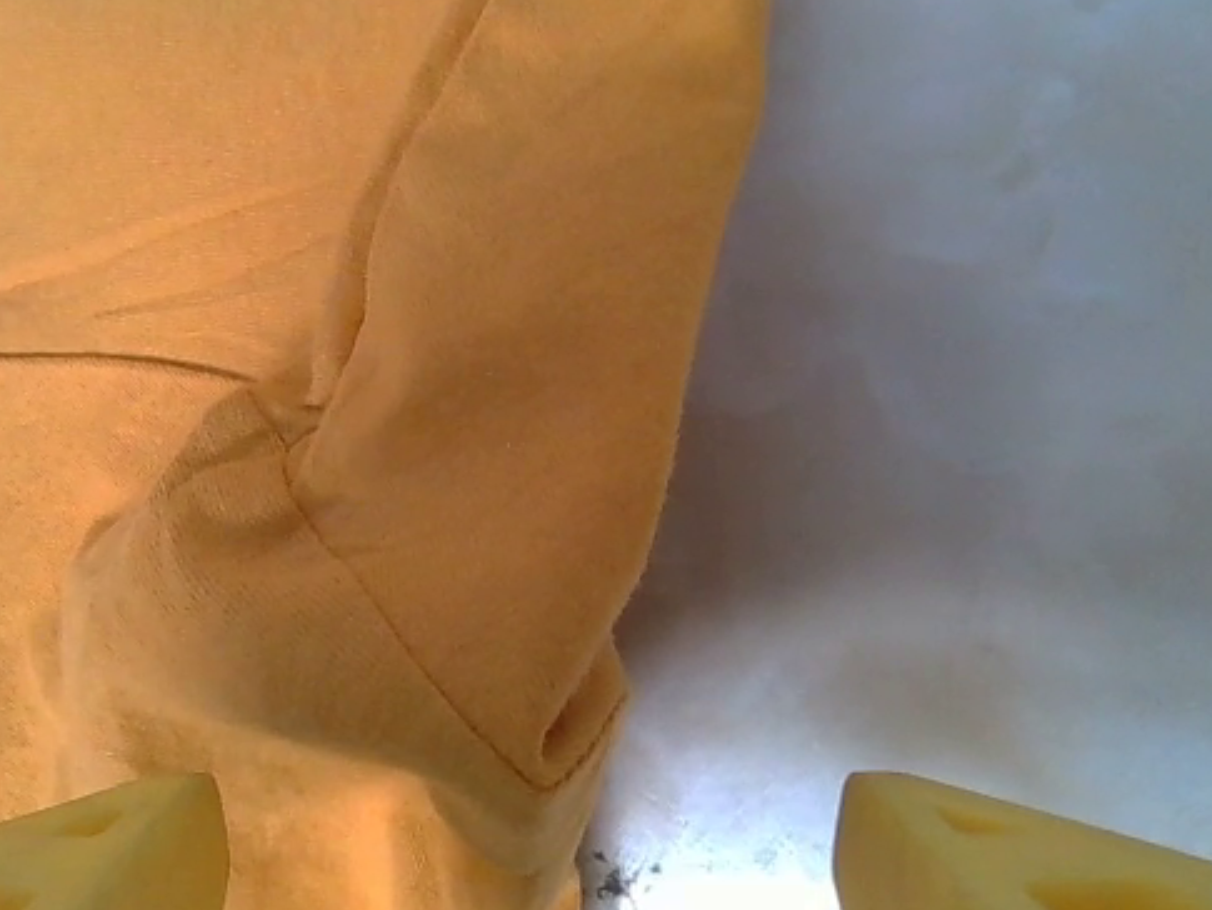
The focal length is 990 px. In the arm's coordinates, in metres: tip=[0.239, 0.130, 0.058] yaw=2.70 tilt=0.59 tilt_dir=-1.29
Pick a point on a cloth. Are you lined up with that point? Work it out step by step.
Cloth: pixel (228, 216)
Going straight down, the gripper lands at: (639, 723)
Offset right in the image ≈ -0.070 m
Offset up in the image ≈ 0.072 m
Image right, in the arm's axes = (cos(yaw), sin(yaw)) = (cos(2.70), sin(2.70)) = (-0.904, 0.427)
Image up, in the arm's axes = (-sin(yaw), cos(yaw)) = (-0.427, -0.904)
Move = offset right × image right + offset up × image up = -0.070 × (-0.904, 0.427) + 0.072 × (-0.427, -0.904) = (0.033, -0.095) m
Goal = tip + move = (0.239, 0.130) + (0.033, -0.095) = (0.272, 0.035) m
Length of the move = √(0.033² + (-0.095)²) = 0.101 m
Lined up (within 0.02 m)? 0.101 ≥ 0.02, so no
